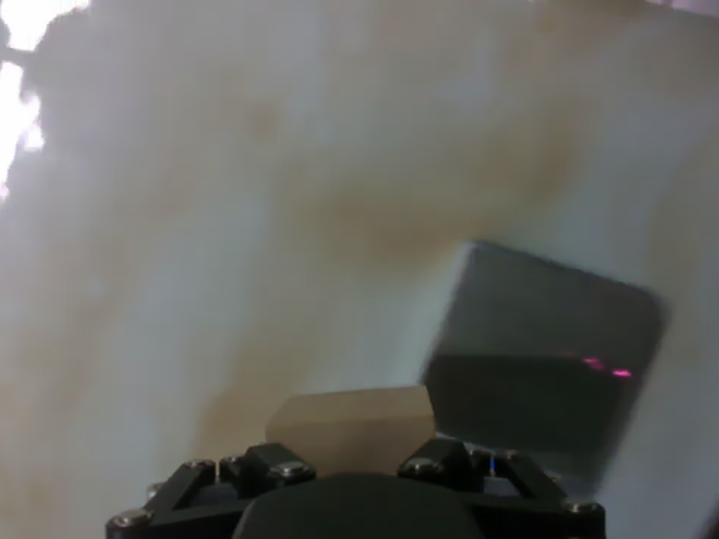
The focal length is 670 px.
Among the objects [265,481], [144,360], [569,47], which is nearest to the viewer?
[265,481]

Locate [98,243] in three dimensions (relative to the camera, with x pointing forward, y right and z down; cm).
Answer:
(35.3, -13.5, -1.4)

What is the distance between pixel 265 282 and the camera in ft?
1.145

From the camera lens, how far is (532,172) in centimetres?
33.6

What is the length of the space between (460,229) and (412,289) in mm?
39

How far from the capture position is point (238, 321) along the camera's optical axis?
1.154 feet

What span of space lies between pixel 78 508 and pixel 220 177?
0.631 ft

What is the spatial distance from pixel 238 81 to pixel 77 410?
192 millimetres

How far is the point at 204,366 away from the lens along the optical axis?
355mm

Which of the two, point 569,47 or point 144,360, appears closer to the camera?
point 569,47

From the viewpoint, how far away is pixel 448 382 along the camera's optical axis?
1.134ft

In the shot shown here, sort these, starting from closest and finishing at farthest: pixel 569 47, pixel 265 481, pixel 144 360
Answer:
1. pixel 265 481
2. pixel 569 47
3. pixel 144 360

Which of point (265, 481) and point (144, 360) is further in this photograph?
point (144, 360)

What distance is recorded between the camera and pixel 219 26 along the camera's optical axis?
339 mm

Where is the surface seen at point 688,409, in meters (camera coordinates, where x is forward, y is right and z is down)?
(0.340, 0.165, 0.070)

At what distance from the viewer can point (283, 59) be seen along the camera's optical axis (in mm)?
339

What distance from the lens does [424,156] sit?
33.9 centimetres

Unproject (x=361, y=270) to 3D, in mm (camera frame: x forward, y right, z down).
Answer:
(343, 1, 0)

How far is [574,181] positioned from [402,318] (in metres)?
0.109

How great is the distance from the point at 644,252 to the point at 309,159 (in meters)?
0.174

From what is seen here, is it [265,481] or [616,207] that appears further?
[616,207]

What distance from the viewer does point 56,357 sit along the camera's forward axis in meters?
0.359

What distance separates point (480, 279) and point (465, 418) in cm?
7.2
